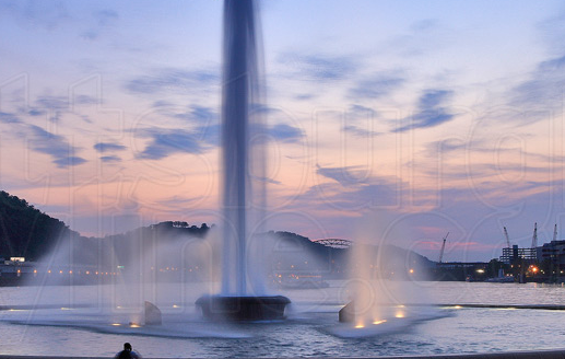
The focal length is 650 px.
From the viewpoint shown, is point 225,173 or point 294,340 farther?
point 225,173

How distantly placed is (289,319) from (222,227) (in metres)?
5.36

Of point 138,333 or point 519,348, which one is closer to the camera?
point 519,348

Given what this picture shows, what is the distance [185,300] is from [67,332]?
1165 inches

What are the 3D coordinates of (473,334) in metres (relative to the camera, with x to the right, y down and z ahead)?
(6.93, 5.65, 24.17)

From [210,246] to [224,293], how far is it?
3.33 meters

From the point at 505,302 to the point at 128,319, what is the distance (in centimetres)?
3909

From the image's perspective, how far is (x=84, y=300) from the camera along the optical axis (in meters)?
57.3

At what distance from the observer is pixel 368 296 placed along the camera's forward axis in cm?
6077

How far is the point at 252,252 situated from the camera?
28.3 metres

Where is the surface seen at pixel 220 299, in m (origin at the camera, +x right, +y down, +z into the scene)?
(-2.51, 4.80, 25.97)

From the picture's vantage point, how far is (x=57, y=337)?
22415 mm

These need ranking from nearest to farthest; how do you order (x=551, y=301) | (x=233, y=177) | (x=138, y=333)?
(x=138, y=333) → (x=233, y=177) → (x=551, y=301)

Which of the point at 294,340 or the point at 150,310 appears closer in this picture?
the point at 294,340

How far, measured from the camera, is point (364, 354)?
719 inches

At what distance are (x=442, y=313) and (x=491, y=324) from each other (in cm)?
784

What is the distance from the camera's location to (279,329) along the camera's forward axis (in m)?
24.4

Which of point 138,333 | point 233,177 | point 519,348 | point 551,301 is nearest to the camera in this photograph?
point 519,348

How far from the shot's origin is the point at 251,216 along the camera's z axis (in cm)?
2783

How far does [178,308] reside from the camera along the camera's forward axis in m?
39.7

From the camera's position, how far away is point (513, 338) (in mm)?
22585

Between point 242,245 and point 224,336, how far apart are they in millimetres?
5969

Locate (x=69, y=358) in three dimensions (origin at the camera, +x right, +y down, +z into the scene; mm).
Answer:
(-4062, 3405, 12129)
